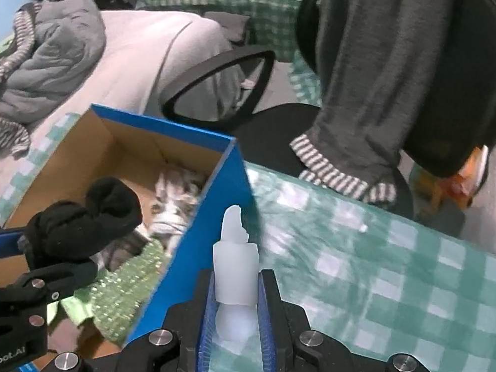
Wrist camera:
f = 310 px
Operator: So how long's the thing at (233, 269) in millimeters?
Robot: about 60 mm
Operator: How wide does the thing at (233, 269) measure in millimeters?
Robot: about 17 mm
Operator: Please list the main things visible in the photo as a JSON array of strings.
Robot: ["box with blue outer sides", "cloth items", "black bundled fabric", "green and white checked tablecloth", "black chair", "grey garment with striped trim", "bed", "robot grippers"]
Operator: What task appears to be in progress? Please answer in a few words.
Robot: Handling cloth items at a box
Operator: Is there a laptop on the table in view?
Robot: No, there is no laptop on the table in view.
